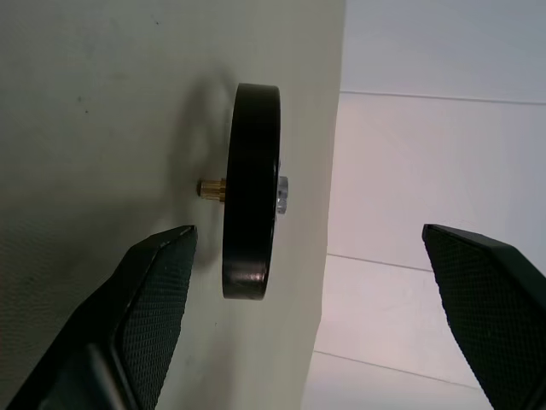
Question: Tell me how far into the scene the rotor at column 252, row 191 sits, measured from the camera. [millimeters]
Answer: 108 mm

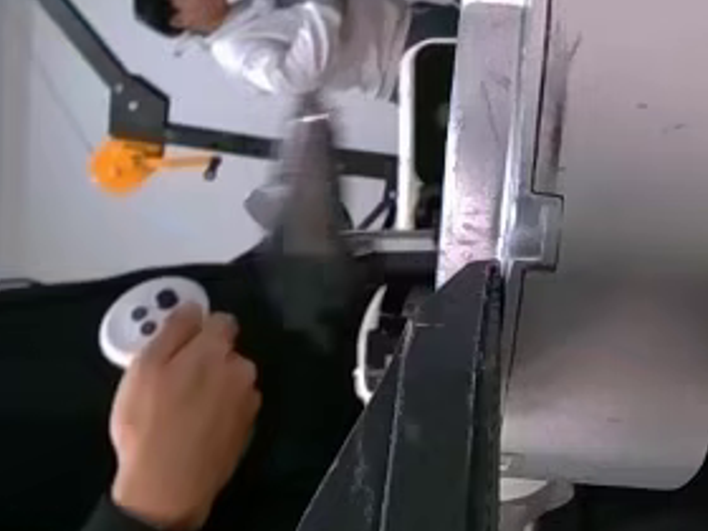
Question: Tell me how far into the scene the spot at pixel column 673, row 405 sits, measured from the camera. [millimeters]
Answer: 97 mm

